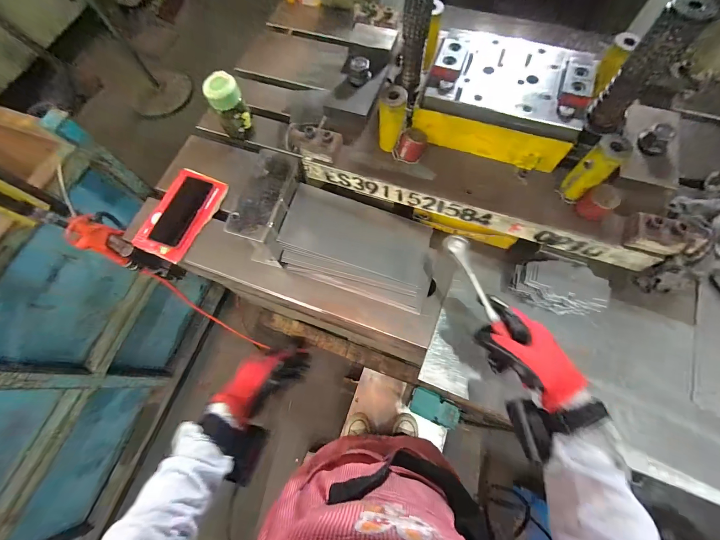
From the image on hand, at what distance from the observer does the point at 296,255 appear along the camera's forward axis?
585mm

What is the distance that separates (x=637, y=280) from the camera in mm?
566

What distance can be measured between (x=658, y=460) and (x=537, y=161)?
19.56 inches

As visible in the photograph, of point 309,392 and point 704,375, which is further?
point 309,392

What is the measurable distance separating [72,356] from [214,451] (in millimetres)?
886

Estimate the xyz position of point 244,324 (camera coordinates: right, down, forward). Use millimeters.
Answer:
(-601, 281, 1602)

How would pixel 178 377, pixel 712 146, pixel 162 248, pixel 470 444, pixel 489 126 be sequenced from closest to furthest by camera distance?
pixel 489 126 < pixel 162 248 < pixel 712 146 < pixel 470 444 < pixel 178 377

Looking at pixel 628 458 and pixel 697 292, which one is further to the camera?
pixel 697 292

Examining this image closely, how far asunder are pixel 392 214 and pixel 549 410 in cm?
39.3

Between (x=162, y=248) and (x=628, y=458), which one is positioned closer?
(x=628, y=458)

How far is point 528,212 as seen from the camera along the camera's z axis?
477 millimetres

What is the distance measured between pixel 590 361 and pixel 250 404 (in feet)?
1.793

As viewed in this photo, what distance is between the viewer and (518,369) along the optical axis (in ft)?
1.231

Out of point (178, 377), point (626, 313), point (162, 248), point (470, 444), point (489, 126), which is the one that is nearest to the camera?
point (489, 126)

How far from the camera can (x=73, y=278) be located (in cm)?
87.7

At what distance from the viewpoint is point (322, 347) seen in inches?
50.42

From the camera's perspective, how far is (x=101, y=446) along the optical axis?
3.699 feet

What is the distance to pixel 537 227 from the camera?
480 millimetres

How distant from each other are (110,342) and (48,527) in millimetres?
632

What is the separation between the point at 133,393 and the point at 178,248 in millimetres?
937

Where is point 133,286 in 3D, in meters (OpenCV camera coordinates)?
(-0.774, 0.055, 1.056)

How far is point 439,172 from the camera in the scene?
0.512 meters

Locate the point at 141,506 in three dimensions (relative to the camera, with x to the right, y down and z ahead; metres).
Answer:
(-0.232, 0.252, 0.329)
